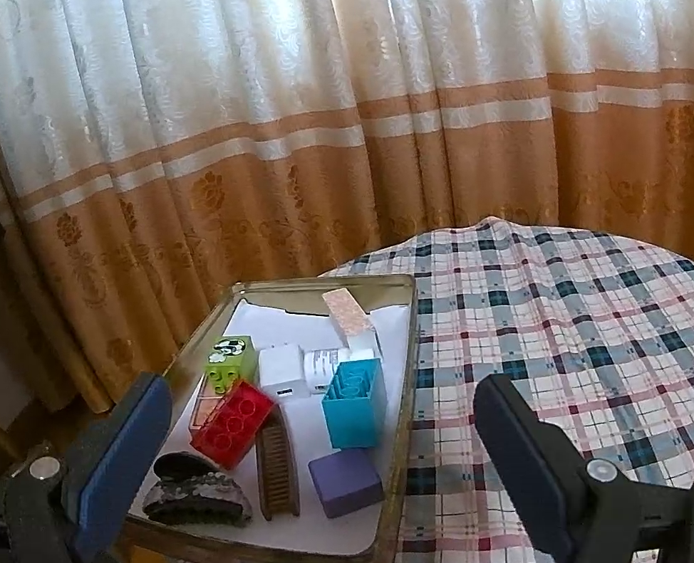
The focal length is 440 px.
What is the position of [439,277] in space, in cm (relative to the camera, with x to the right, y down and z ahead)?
(10.5, -0.3, 48.9)

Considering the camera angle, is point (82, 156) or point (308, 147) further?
point (82, 156)

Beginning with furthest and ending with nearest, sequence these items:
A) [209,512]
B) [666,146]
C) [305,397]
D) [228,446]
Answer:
[666,146] > [305,397] > [228,446] > [209,512]

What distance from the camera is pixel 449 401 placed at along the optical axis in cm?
34.0

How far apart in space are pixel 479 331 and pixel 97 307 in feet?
3.052

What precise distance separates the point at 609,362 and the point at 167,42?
2.652 ft

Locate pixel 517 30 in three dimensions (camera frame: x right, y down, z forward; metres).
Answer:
(0.261, -0.369, 0.540)

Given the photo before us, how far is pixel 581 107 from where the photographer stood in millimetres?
604

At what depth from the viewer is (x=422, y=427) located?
322 millimetres

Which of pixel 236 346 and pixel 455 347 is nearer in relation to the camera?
pixel 236 346

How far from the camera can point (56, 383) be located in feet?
3.806

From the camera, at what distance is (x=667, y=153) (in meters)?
0.680

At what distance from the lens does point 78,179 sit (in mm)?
836

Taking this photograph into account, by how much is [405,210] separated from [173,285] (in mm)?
524

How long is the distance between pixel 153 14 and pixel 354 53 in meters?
0.372

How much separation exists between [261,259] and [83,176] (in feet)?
1.504

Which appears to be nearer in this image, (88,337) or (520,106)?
(520,106)

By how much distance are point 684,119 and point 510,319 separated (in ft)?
2.180

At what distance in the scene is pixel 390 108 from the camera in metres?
0.669

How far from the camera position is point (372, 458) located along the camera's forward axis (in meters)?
0.278

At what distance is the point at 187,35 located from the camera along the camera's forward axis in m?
0.667

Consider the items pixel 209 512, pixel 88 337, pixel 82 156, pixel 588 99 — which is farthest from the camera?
pixel 88 337

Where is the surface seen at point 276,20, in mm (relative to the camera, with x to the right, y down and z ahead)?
(-111, -432, 625)
